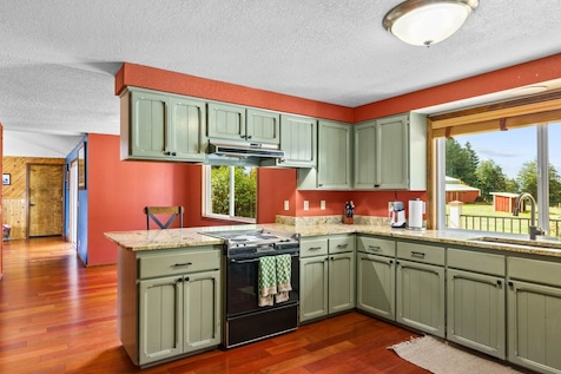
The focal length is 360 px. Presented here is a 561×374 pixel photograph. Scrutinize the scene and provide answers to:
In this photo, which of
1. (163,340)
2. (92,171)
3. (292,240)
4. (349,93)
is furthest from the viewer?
(92,171)

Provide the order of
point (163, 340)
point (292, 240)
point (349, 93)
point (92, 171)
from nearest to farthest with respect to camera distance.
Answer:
point (163, 340) → point (292, 240) → point (349, 93) → point (92, 171)

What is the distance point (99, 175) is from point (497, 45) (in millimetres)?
5770

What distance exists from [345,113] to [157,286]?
9.85 feet

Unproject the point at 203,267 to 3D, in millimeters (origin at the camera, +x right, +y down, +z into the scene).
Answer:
(-615, 634, 2810)

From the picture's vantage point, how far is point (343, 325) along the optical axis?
3511mm

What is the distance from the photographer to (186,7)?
6.81ft

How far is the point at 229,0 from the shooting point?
2012 mm

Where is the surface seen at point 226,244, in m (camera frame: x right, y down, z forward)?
(-0.44, 0.47, 2.89)

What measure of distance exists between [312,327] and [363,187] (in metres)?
1.71

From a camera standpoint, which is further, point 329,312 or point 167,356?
point 329,312

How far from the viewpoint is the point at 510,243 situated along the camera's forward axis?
307cm

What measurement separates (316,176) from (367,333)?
1684 mm

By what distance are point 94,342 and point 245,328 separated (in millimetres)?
1318

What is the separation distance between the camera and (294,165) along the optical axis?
3.94 m

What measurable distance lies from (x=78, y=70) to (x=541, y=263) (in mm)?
3916

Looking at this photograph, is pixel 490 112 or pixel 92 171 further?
pixel 92 171

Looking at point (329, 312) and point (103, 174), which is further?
point (103, 174)

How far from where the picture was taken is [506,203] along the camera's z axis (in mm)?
3497

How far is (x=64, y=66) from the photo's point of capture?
9.73 feet

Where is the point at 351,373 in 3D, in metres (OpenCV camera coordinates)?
(0.50, 1.33, 2.60)

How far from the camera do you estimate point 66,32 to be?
7.64 ft

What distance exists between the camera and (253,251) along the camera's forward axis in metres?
3.01
